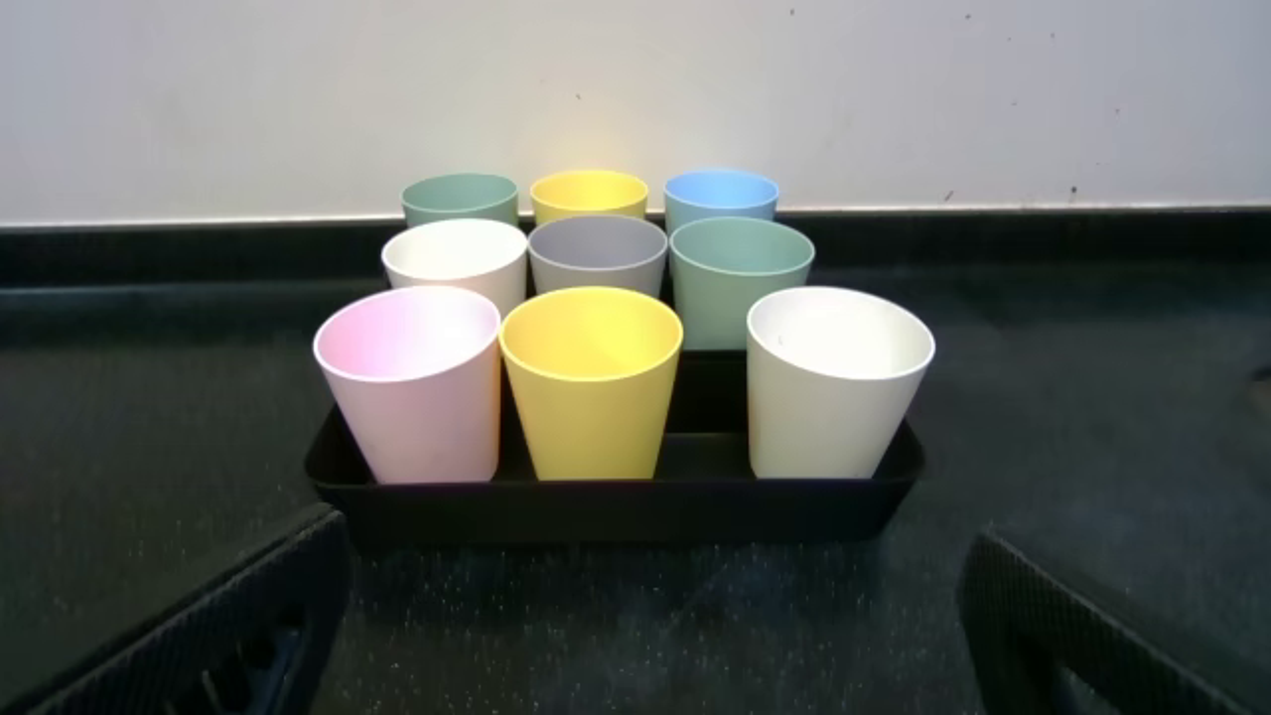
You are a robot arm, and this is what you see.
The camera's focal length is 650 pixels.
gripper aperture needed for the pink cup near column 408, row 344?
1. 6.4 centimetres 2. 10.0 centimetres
1. 6.4 centimetres
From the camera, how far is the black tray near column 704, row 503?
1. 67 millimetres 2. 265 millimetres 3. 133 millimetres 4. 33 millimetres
2. 265 millimetres
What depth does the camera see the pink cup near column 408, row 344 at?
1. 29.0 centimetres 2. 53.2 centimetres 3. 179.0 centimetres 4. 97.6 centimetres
1. 29.0 centimetres
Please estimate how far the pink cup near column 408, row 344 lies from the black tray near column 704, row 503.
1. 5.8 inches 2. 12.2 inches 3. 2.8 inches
1. 5.8 inches
